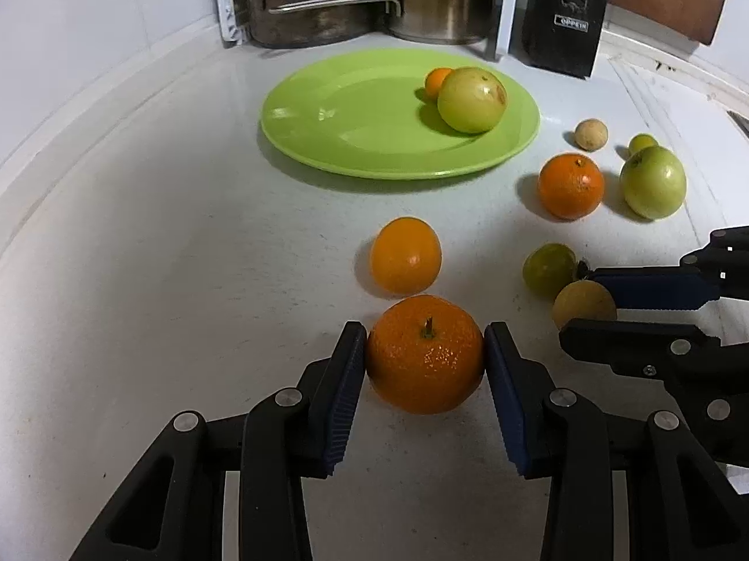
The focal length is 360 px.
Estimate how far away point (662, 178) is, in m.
0.185
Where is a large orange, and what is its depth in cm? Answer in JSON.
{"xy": [424, 358], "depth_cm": 10.2}
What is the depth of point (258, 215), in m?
0.198
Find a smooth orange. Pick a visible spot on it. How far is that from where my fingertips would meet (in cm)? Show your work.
Where the fingertips would meet: at (424, 332), depth: about 13.1 cm
Smooth orange: at (404, 250), depth: about 15.2 cm
Ahead = object depth - fingertip depth = 15.2 - 13.1 = 2.1 cm
Right of the fingertips: about -0.8 cm
Down from the fingertips: about -3.0 cm
Total distance = sqrt(ahead^2 + right^2 + down^2) = sqrt(2.1^2 + (-0.8)^2 + (-3.0)^2) = 3.7 cm
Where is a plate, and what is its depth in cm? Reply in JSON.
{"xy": [353, 114], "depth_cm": 26.9}
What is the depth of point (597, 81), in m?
0.391
